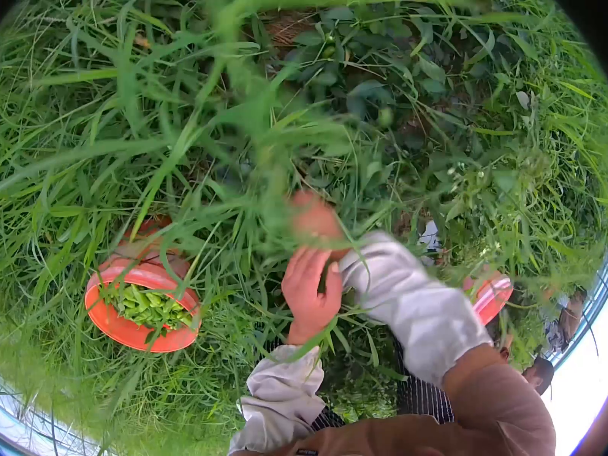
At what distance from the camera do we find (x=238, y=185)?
410mm

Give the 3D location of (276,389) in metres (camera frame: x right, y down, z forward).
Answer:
(-0.038, 0.252, 0.300)

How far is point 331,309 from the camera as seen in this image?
31.2cm

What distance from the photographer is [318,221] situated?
402 millimetres

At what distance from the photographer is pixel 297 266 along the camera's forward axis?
0.309 meters

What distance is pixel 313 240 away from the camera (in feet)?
1.064

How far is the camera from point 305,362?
1.043 feet

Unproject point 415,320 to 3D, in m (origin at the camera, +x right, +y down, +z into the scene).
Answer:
(0.144, 0.116, 0.258)

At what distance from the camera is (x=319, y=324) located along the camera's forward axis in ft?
1.045

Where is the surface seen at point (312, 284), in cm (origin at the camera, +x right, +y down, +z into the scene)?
(1.1, 7.1, 28.8)

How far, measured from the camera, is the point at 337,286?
0.310 metres

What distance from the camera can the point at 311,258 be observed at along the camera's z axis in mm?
298
